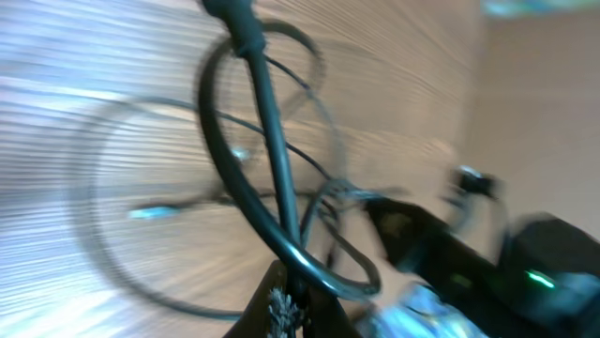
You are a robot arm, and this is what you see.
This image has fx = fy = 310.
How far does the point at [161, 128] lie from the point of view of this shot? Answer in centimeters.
26.4cm
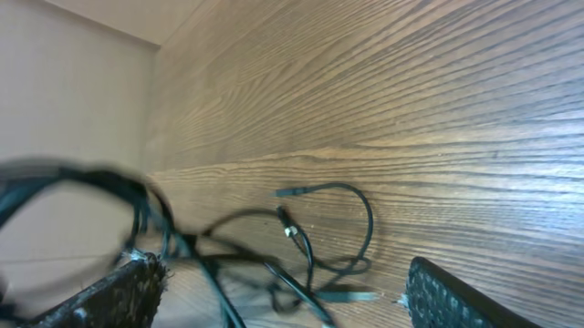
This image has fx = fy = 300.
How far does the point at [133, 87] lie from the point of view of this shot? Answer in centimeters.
86.1cm
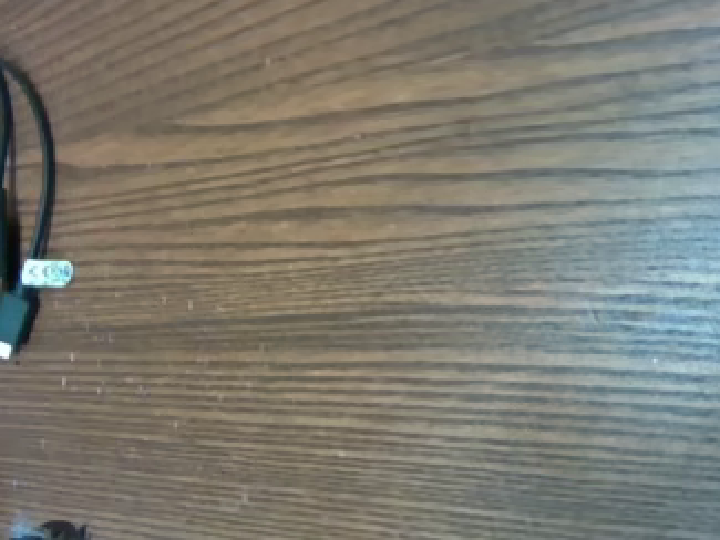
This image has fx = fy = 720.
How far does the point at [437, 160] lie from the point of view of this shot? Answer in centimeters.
21.4cm
